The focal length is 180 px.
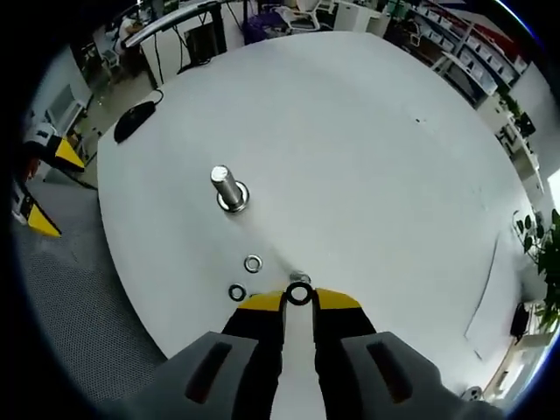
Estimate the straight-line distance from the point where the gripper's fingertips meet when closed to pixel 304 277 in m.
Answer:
0.060

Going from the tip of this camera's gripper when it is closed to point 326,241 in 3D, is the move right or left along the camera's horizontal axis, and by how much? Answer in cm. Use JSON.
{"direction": "right", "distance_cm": 2.7}

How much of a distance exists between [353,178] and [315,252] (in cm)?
10.9

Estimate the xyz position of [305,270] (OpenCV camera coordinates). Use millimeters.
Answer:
(14, 65, 189)

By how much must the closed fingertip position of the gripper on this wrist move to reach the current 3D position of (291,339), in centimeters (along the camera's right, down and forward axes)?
(-1.2, 8.4, 3.5)

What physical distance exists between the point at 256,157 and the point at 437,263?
11.67 inches

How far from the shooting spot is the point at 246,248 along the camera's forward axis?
193 mm

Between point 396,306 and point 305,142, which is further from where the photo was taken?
point 305,142

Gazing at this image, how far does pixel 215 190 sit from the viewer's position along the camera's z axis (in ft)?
0.696

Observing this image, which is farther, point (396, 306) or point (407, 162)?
point (407, 162)

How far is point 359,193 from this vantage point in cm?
22.3

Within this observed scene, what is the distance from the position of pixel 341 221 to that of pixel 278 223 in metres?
0.072

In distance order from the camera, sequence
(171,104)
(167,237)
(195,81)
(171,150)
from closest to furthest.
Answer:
(167,237) < (171,150) < (171,104) < (195,81)

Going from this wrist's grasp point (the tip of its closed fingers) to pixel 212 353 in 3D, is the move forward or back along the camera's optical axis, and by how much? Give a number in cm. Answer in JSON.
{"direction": "back", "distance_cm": 8.2}

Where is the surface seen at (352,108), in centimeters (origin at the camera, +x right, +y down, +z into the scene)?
(10.4, -17.6, 27.8)

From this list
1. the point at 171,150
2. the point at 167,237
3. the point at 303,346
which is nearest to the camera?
the point at 303,346

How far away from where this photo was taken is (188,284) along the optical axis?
0.568 feet

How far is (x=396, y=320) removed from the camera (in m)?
0.172

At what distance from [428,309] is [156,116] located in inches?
22.20

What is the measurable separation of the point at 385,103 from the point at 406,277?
1.062 feet

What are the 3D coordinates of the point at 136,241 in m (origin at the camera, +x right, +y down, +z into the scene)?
(-0.210, 0.043, 0.182)

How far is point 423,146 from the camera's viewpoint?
10.53 inches

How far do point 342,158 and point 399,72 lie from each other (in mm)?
462

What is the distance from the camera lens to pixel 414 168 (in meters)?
0.246

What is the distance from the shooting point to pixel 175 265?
0.586ft

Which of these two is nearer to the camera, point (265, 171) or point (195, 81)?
point (265, 171)

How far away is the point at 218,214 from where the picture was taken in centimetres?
20.2
